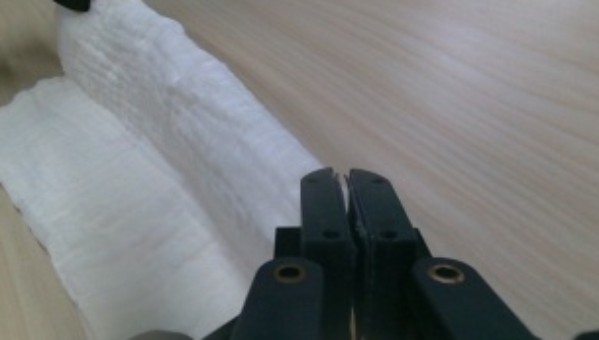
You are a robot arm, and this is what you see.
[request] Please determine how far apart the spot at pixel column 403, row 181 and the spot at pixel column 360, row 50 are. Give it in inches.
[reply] 4.5
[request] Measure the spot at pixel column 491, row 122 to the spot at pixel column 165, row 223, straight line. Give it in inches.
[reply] 6.6
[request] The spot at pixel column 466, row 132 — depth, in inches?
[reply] 8.4
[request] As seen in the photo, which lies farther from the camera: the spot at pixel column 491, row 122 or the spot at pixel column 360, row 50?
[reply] spot at pixel column 360, row 50
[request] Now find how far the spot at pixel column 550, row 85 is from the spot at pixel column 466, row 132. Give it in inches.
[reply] 2.3
